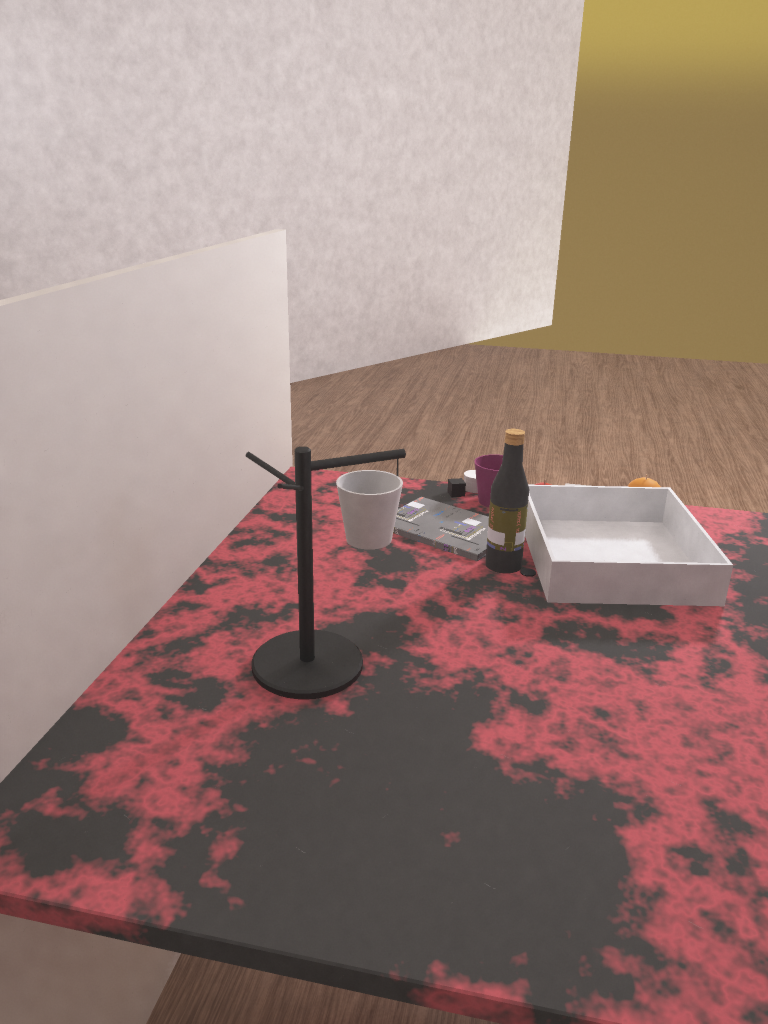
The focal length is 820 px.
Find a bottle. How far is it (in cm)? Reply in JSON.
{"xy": [508, 508], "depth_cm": 128.5}
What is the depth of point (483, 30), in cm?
513.1
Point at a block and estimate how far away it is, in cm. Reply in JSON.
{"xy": [456, 487], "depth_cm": 161.0}
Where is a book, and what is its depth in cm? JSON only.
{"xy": [444, 527], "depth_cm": 145.8}
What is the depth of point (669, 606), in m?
1.244
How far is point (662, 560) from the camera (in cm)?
137.7
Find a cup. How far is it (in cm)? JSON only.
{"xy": [369, 510], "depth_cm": 98.0}
